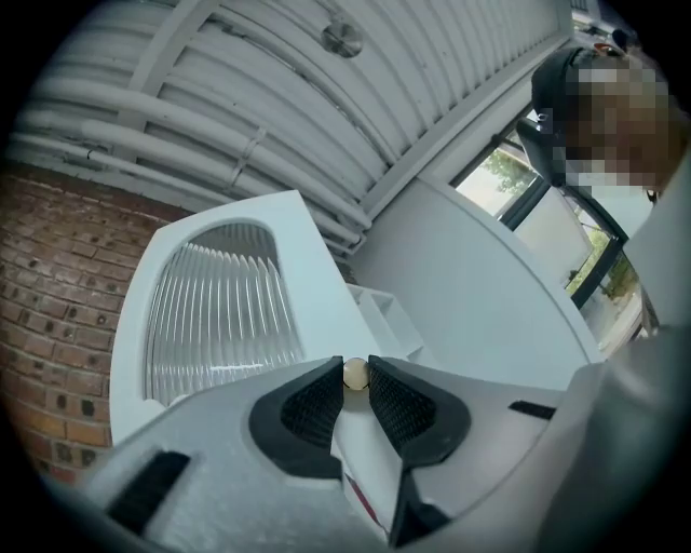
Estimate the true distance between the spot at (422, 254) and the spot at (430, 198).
~48.7 centimetres.
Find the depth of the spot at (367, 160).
~122.6 centimetres.
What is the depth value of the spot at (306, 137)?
~90.7 centimetres.
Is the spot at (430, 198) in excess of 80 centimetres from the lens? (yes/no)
Yes.
